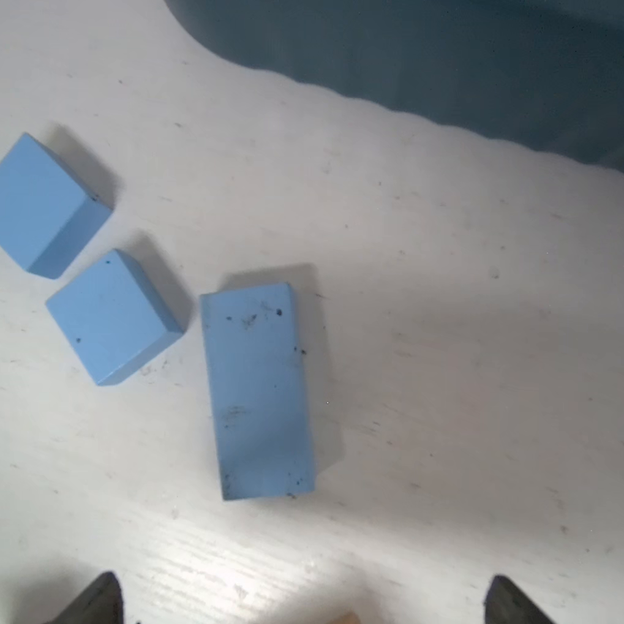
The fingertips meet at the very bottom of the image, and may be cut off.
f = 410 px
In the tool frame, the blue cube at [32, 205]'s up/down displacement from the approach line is 7.2 cm up.
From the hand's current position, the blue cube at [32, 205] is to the left.
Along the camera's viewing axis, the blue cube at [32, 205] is 12.8 cm out.
